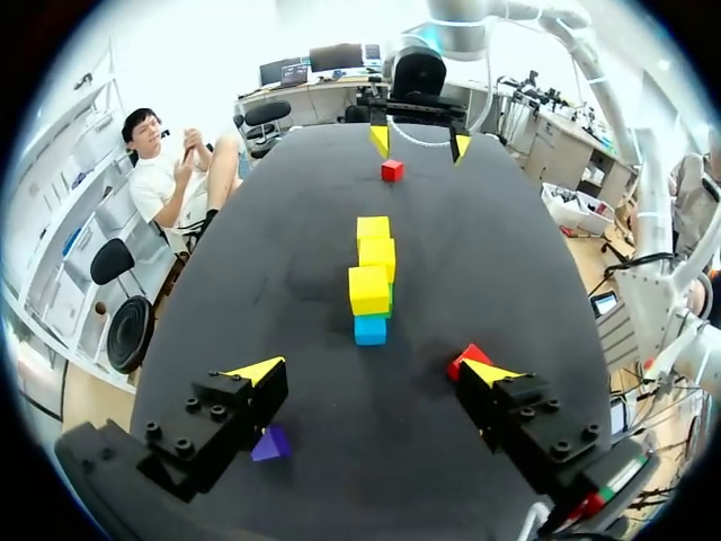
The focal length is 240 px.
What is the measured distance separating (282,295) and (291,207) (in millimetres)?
182

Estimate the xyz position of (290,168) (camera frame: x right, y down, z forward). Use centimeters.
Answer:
(-18.7, -24.7, 48.5)

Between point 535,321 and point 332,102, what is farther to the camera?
point 332,102

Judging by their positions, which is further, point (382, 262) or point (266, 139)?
point (266, 139)

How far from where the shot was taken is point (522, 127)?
68.28 inches

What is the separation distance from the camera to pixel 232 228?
37.1 cm

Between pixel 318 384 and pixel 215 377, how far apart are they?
6.75 inches

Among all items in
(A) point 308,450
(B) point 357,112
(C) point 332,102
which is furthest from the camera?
(C) point 332,102

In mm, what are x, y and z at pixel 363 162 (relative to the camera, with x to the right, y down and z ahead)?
(-17, -248, 480)

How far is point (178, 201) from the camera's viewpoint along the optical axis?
848 mm

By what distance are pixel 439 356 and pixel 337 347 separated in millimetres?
111

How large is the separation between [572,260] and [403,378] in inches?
14.14

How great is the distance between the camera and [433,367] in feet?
0.76

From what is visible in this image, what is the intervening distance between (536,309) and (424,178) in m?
0.32

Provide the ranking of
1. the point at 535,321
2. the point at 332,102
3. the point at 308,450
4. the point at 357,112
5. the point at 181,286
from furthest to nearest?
the point at 332,102
the point at 357,112
the point at 181,286
the point at 535,321
the point at 308,450

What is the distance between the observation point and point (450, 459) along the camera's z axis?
0.559 ft

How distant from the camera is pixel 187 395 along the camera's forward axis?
0.659 ft

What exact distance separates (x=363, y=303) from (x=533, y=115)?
2.38m

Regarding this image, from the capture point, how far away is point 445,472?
16.2 cm

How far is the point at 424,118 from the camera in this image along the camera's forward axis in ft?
0.92

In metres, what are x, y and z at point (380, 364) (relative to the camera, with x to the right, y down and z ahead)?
(0.009, 0.092, 0.235)

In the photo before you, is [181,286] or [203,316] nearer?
[203,316]

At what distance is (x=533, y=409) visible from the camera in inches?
2.03
